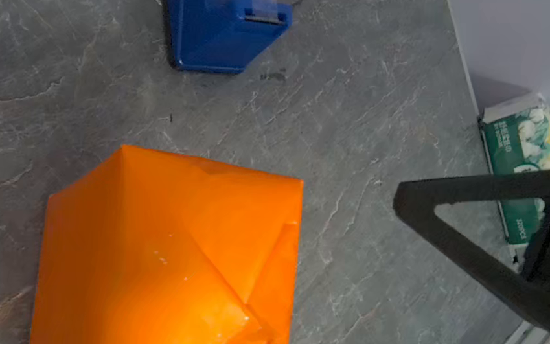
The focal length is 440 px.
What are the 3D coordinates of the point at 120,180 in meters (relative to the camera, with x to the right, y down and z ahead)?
(-0.053, 0.002, 0.144)

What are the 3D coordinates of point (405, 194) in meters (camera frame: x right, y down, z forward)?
(0.057, 0.012, 0.230)

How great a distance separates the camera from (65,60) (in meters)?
0.26

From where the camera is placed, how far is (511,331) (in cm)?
57.8

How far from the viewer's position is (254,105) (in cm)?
36.0

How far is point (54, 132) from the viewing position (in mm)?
249

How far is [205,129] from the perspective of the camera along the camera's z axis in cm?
32.6

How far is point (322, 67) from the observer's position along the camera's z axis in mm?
416

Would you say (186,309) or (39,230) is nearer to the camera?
(186,309)

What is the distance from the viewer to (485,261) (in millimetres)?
214

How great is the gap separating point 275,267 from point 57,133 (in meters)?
0.16

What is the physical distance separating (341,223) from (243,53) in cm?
16.9

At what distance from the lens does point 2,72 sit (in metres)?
0.23

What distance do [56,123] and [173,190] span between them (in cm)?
14.2

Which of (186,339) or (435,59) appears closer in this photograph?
(186,339)

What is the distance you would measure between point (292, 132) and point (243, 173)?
0.698 ft

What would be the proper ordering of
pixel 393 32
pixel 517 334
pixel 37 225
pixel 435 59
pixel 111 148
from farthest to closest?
pixel 517 334 > pixel 435 59 > pixel 393 32 > pixel 111 148 > pixel 37 225

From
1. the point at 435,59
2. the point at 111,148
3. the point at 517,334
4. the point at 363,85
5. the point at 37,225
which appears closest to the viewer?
the point at 37,225

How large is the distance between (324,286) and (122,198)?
10.76 inches

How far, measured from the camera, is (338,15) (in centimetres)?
43.7

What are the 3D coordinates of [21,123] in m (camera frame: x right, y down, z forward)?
(-0.149, -0.029, 0.236)

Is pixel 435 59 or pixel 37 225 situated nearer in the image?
pixel 37 225

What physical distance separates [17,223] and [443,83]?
0.45m
